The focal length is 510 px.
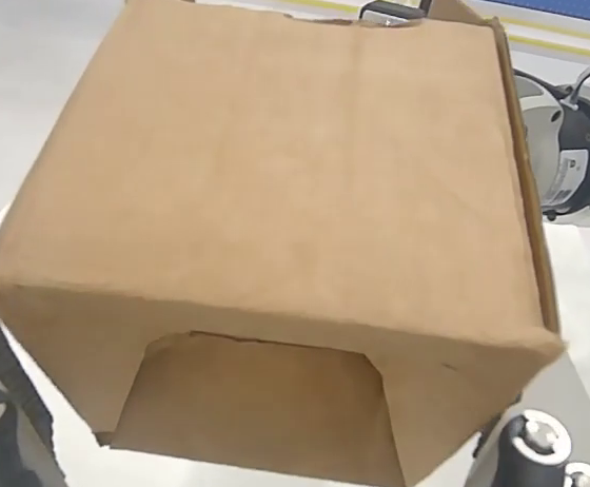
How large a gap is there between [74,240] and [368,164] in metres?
0.045

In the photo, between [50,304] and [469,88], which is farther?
[469,88]

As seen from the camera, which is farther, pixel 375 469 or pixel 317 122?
pixel 375 469

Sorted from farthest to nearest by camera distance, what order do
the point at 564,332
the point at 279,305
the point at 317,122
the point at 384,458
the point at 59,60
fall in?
the point at 59,60, the point at 564,332, the point at 384,458, the point at 317,122, the point at 279,305

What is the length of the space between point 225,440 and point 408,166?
7.9 centimetres

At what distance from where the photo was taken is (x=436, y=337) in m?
0.064

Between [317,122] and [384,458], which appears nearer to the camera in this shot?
[317,122]

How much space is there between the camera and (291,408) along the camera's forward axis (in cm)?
11.6

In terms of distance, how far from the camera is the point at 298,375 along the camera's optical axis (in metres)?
0.113

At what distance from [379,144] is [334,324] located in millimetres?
33

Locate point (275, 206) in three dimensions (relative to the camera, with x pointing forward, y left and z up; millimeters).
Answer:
(75, 3, 5)

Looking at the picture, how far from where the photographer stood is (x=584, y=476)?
81 mm

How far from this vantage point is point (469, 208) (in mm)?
75

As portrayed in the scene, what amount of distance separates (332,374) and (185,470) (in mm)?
242

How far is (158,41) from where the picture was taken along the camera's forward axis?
3.93 inches

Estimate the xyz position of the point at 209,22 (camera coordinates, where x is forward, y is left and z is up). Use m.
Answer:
(0.105, 0.018, 0.046)

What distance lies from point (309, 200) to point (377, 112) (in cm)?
2.4

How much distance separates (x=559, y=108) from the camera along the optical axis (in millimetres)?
223

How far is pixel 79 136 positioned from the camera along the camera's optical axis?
82mm

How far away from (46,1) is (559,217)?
2.756m

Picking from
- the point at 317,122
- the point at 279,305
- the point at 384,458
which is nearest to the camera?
the point at 279,305

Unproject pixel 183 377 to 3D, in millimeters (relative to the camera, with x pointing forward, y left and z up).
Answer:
(114, 26, -31)

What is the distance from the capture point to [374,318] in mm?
64
